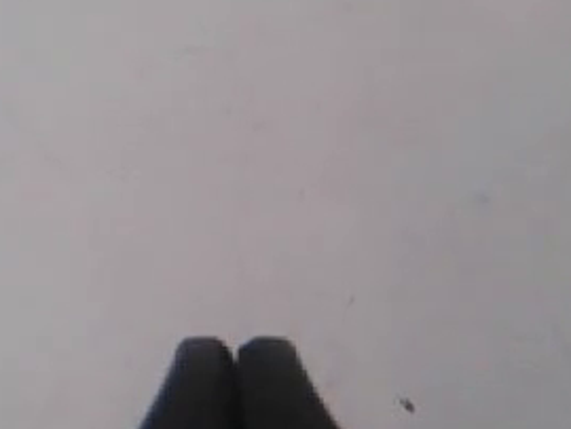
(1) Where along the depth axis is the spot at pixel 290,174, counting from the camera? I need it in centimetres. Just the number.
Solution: 36.5
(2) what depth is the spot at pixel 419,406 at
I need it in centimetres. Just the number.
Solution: 29.2
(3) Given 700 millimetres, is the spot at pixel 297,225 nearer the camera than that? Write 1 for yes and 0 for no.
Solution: 1
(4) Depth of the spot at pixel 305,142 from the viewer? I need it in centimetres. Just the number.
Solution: 37.6
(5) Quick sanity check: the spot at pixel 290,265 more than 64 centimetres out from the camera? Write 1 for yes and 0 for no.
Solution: 0
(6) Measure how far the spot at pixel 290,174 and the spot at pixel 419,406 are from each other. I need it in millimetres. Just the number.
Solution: 104
